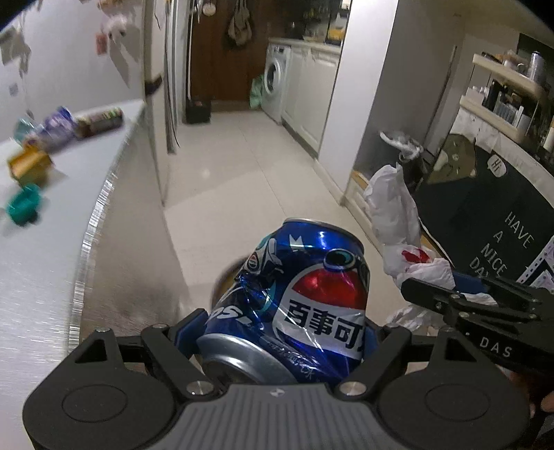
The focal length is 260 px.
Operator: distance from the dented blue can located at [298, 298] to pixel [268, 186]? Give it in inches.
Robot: Approximately 62.0 inches.
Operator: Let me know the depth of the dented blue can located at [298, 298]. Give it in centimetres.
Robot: Depth: 11.5 centimetres.
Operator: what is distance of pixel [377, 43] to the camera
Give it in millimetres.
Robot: Around 905 millimetres.
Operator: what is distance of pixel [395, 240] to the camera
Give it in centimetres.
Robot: 18.6 centimetres or so.
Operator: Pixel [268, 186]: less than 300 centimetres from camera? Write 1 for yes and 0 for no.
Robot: 1
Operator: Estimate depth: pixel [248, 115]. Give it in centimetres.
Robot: It's roughly 258.0 centimetres from the lens.
